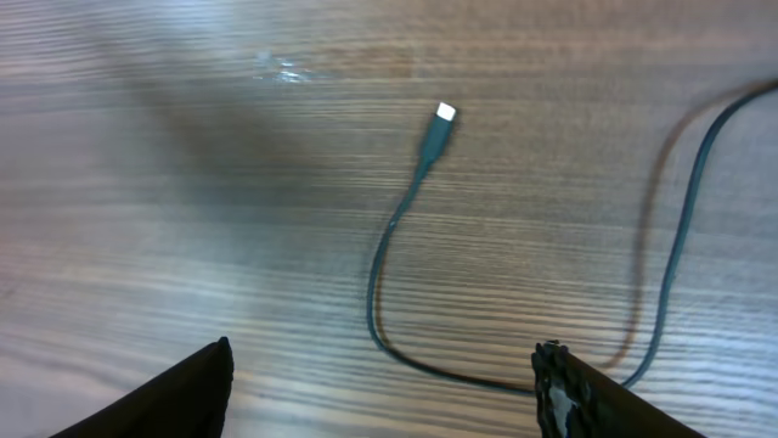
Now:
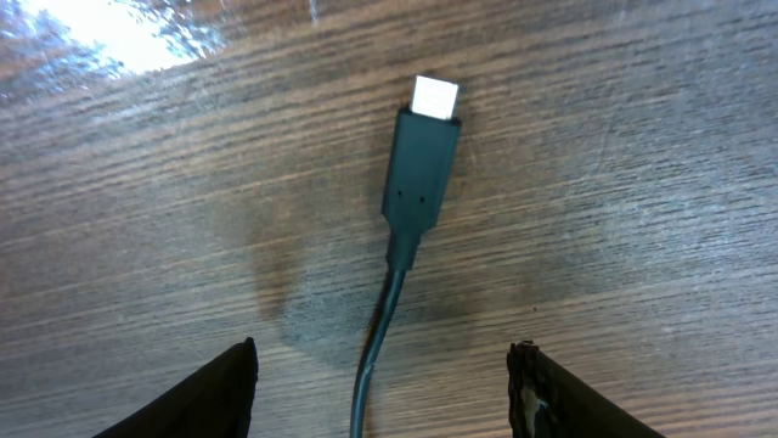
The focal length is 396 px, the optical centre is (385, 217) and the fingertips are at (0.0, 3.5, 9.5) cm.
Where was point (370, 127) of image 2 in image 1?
[420, 118]
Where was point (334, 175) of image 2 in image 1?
[404, 134]
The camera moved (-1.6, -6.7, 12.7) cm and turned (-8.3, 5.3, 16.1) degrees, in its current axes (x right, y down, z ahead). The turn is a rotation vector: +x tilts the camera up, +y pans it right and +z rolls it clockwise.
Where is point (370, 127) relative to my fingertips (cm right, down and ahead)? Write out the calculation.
Same point in image 1: (420, 118)
Lens distortion: small
Without the rotation = (420, 118) rotated by (8.3, -5.3, -16.1) degrees = (346, 54)
Shift in y = 54 - 127 = -73 px
Pixels from centre = 54 - 217 = -163 px
Depth = (focal length · move down - pixels from centre · move ahead) / shift = (396 · (-6.7) - (-163) · 12.7) / (-73) = (-2653.2 - (-2070.1)) / (-73) = -583.1 / (-73) = 8.0 cm
Right of the camera = (x - centre x) · depth / focal length = (370 - 385) · 8.0 / 396 = -0.3 cm
Down from the camera = (y - centre y) · depth / focal length = (127 - 217) · 8.0 / 396 = -1.8 cm
Offset = (right, down, depth) - fingertips = (-0.3, -1.8, 8.0) - (0.0, 3.5, 9.5) = (-0.3, -5.3, -1.5) cm
If I closed now, would that point be between the fingertips? no
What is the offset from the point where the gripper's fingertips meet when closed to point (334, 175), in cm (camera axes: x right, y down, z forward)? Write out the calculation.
Same point in image 1: (404, 134)
Lens distortion: small
Without the rotation = (404, 134) rotated by (8.3, -5.3, -16.1) degrees = (335, 75)
Shift in y = 75 - 175 = -100 px
Pixels from centre = 75 - 217 = -142 px
Depth = (focal length · move down - pixels from centre · move ahead) / shift = (396 · (-6.7) - (-142) · 12.7) / (-100) = (-2653.2 - (-1803.4)) / (-100) = -849.8 / (-100) = 8.5 cm
Right of the camera = (x - centre x) · depth / focal length = (334 - 385) · 8.5 / 396 = -1.1 cm
Down from the camera = (y - centre y) · depth / focal length = (175 - 217) · 8.5 / 396 = -0.9 cm
Offset = (right, down, depth) - fingertips = (-1.1, -0.9, 8.5) - (0.0, 3.5, 9.5) = (-1.1, -4.4, -1.0) cm
If I closed now, would that point be between the fingertips? no
